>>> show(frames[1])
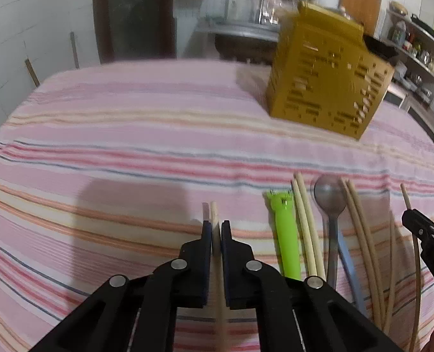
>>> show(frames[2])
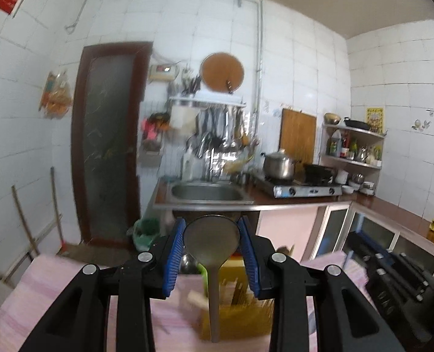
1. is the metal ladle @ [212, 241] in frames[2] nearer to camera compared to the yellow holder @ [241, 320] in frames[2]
yes
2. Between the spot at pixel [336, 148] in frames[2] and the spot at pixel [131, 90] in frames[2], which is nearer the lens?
the spot at pixel [131, 90] in frames[2]
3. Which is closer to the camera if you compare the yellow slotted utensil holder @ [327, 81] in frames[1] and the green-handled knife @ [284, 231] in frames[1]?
the green-handled knife
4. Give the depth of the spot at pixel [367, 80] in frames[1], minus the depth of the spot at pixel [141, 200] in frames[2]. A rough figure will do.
-132 cm
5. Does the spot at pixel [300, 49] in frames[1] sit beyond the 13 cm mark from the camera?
yes
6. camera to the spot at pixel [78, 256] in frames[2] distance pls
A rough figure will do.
about 127 cm
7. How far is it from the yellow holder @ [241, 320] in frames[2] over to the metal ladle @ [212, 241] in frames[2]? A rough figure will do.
about 25 cm
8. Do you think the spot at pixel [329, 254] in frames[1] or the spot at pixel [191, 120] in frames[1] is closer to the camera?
the spot at pixel [329, 254] in frames[1]
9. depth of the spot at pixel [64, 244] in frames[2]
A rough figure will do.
about 135 cm
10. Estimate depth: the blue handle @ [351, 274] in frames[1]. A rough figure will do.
about 12 cm
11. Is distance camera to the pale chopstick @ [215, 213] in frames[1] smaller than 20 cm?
yes
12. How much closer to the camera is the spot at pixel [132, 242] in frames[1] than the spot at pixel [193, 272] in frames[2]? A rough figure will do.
108 cm
